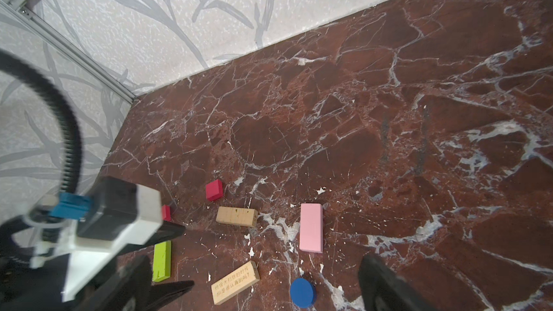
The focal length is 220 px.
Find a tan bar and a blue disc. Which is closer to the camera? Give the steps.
Tan bar: at (244, 277), depth ~ 31.9 cm
Blue disc: at (302, 289), depth ~ 27.8 cm
Depths: 27.8 < 31.9
Closer: blue disc
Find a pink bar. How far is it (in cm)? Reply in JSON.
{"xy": [310, 233], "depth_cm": 30.5}
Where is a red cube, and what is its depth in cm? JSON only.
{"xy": [215, 186], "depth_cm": 42.9}
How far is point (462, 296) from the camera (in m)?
0.223
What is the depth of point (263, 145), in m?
0.442
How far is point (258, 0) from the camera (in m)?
0.549
